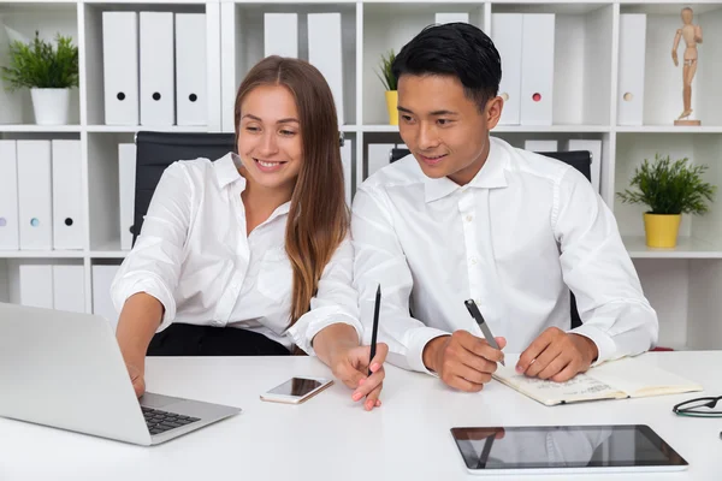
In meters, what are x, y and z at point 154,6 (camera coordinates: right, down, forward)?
(-0.66, -0.75, 2.63)

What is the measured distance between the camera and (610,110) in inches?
102

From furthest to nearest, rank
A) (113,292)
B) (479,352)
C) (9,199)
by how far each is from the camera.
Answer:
1. (9,199)
2. (113,292)
3. (479,352)

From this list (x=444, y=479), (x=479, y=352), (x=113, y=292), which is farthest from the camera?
(x=113, y=292)

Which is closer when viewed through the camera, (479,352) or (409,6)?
(479,352)

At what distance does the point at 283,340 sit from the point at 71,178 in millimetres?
1209

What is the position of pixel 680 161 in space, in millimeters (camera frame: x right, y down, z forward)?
(1072, -265, 2760)

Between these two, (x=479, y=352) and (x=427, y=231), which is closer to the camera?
(x=479, y=352)

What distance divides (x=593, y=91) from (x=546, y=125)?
275mm

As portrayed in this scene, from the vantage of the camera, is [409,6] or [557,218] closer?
[557,218]

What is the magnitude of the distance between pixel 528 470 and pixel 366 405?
0.26 m

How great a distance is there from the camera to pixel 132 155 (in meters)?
2.57

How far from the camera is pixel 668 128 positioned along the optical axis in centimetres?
261

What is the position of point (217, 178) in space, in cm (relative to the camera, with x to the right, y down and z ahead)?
(-31, -13, 178)

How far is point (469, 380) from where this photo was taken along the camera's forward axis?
45.6 inches

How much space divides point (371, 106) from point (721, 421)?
2.04 m

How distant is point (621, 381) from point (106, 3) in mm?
2024

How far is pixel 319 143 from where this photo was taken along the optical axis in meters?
1.71

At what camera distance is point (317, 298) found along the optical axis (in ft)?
5.05

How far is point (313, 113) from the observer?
5.55 ft

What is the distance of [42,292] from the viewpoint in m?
2.62

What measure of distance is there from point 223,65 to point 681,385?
1.80 metres

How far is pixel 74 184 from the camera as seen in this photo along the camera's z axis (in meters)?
2.61
